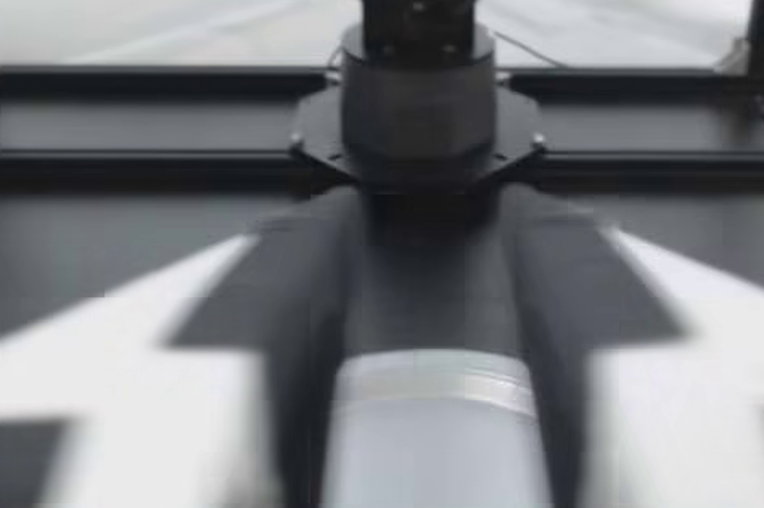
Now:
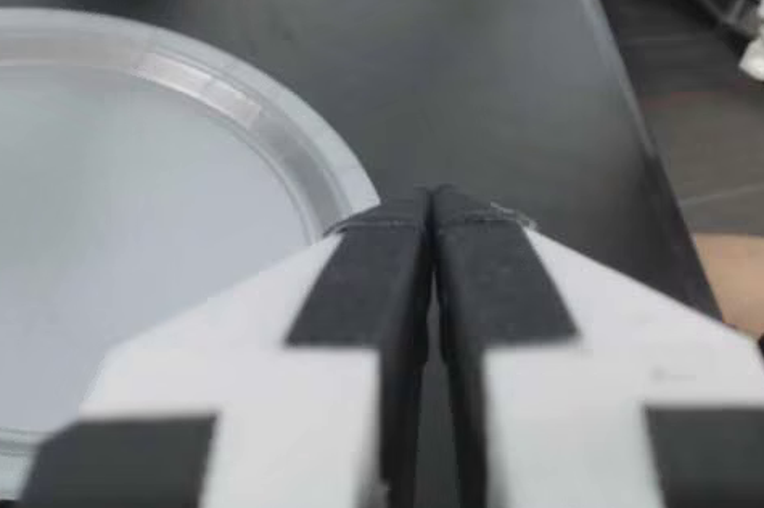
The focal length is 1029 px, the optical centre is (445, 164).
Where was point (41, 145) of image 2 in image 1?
[391, 474]
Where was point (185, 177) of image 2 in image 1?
[514, 481]
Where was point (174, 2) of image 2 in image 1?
[472, 323]
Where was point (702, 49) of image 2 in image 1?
out of view
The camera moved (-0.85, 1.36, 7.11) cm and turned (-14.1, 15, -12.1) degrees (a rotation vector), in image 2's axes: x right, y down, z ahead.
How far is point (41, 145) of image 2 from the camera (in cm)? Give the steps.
Match in image 1: (391, 474)
Lens distortion: small
Without the rotation = (391, 474) rotated by (14.1, -15, 12.1) degrees = (80, 175)
Shift in x = 80 − 41 = 39 px
Pixels from centre = 80 − 445 = -365 px
Depth = (focal length × move right − pixels from centre × move ahead) / shift = (1029 × (-0.85) − (-365) × 7.11) / 39 = (-874.65 − (-2595.15)) / 39 = 1720.5 / 39 = 44.1 cm
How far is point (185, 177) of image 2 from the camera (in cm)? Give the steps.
Match in image 1: (514, 481)
Lens distortion: small
Without the rotation = (514, 481) rotated by (14.1, -15, 12.1) degrees = (205, 202)
Shift in y = 202 − 177 = 25 px
Pixels from centre = 202 − 164 = 38 px
Depth = (focal length × move down − pixels from centre × move ahead) / shift = (1029 × 1.36 − 38 × 7.11) / 25 = (1399.44 − 270.18) / 25 = 1129.26 / 25 = 45.2 cm
